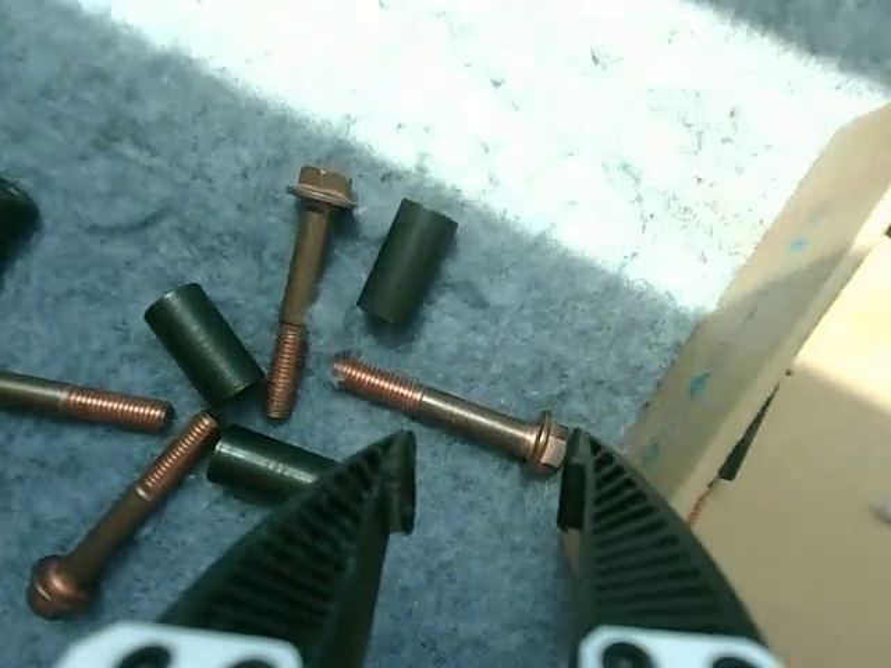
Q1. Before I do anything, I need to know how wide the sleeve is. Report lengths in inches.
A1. 0.7 inches

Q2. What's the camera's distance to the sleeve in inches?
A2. 7.0 inches

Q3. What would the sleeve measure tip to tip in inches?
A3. 1.3 inches

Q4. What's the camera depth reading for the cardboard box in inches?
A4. 5.7 inches

